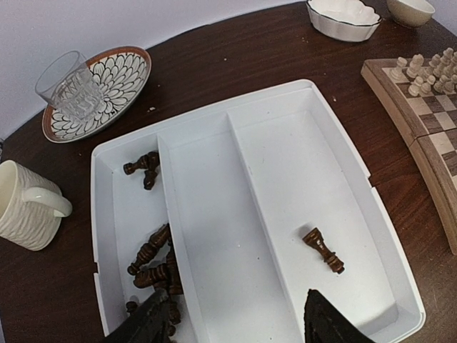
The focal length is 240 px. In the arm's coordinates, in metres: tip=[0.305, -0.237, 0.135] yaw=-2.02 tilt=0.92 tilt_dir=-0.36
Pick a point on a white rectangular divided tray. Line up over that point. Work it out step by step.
White rectangular divided tray: at (262, 167)
Where the gripper would land: (252, 299)
Gap right in the picture: about 0.013 m
Gap up in the picture: about 0.133 m
Picture right, in the arm's axes = (cos(yaw), sin(yaw)) = (cos(-2.02), sin(-2.02)) = (-0.434, -0.901)
Picture up, in the arm's axes = (-sin(yaw), cos(yaw)) = (0.901, -0.434)
Move = gap right * picture right + gap up * picture up = 0.013 * (-0.434, -0.901) + 0.133 * (0.901, -0.434) = (0.114, -0.069) m
New position = tip + move = (0.305, -0.237) + (0.114, -0.069) = (0.419, -0.306) m
Length of the move = sqrt(0.114^2 + (-0.069)^2) = 0.133 m
Already lined up (within 0.02 m)? 0.133 >= 0.02, so no
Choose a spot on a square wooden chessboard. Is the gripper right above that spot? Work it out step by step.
Square wooden chessboard: at (424, 118)
Where the gripper would land: (252, 299)
Gap right in the picture: about 0.228 m
Gap up in the picture: about 0.183 m
Picture right, in the arm's axes = (cos(yaw), sin(yaw)) = (cos(-2.02), sin(-2.02)) = (-0.434, -0.901)
Picture up, in the arm's axes = (-sin(yaw), cos(yaw)) = (0.901, -0.434)
Move = gap right * picture right + gap up * picture up = 0.228 * (-0.434, -0.901) + 0.183 * (0.901, -0.434) = (0.066, -0.285) m
New position = tip + move = (0.305, -0.237) + (0.066, -0.285) = (0.371, -0.522) m
Length of the move = sqrt(0.066^2 + (-0.285)^2) = 0.293 m
Lined up (within 0.02 m)? 0.293 >= 0.02, so no
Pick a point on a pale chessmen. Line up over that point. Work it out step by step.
Pale chessmen: at (395, 73)
Where the gripper would land: (252, 299)
Gap right in the picture: about 0.211 m
Gap up in the picture: about 0.257 m
Picture right, in the arm's axes = (cos(yaw), sin(yaw)) = (cos(-2.02), sin(-2.02)) = (-0.434, -0.901)
Picture up, in the arm's axes = (-sin(yaw), cos(yaw)) = (0.901, -0.434)
Move = gap right * picture right + gap up * picture up = 0.211 * (-0.434, -0.901) + 0.257 * (0.901, -0.434) = (0.140, -0.302) m
New position = tip + move = (0.305, -0.237) + (0.140, -0.302) = (0.445, -0.539) m
Length of the move = sqrt(0.140^2 + (-0.302)^2) = 0.333 m
Already lined up (within 0.02 m)? 0.333 >= 0.02, so no
